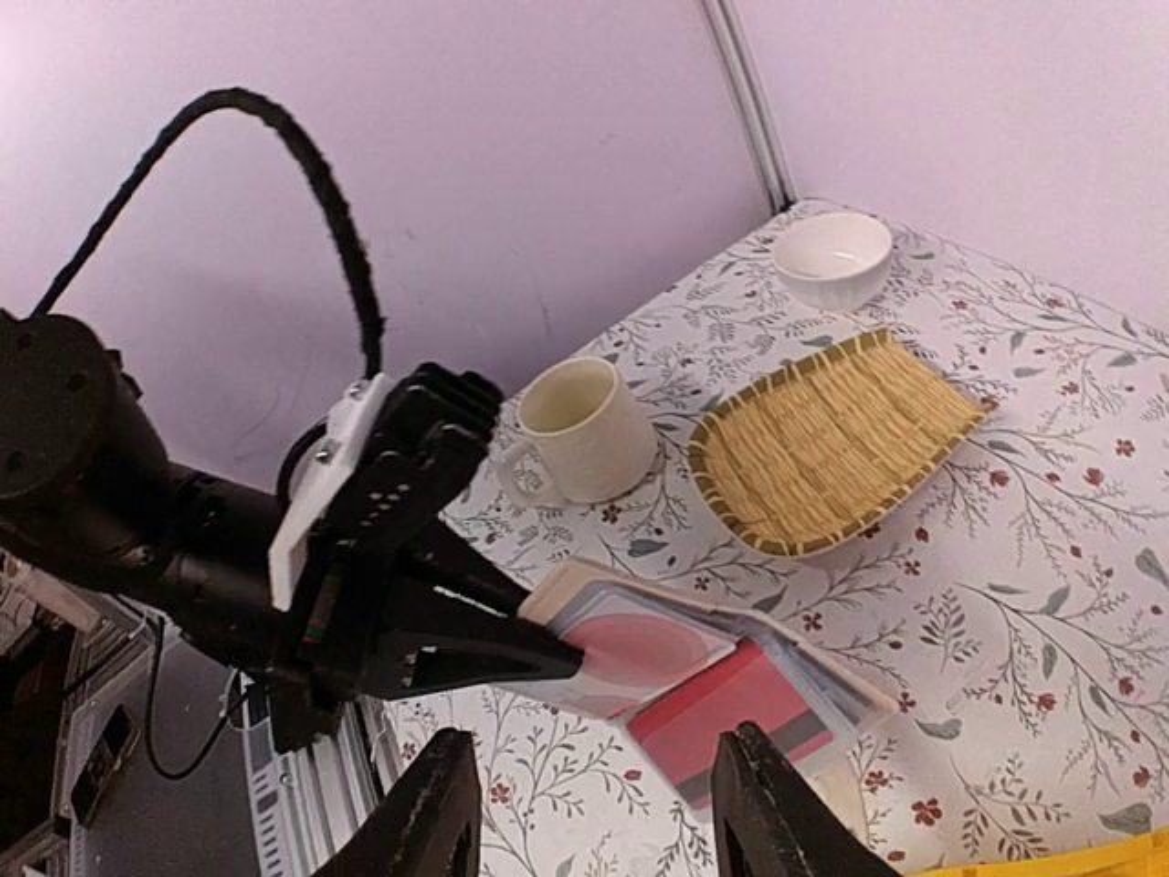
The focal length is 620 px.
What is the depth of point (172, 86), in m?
0.432
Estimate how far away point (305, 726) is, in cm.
47.4
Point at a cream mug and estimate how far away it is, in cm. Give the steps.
Pixel: (587, 428)
Opposite edges: (500, 474), (640, 404)
Apparent size = √((640 - 500)² + (474 - 404)²) = 157 px
Real size ≈ 12.9 cm
Distance = focal length · real size / apparent size = 620 · 12.9 / 157 = 50.9 cm
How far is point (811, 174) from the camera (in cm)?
70.1
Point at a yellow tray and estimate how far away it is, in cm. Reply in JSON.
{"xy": [810, 455], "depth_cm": 45.6}
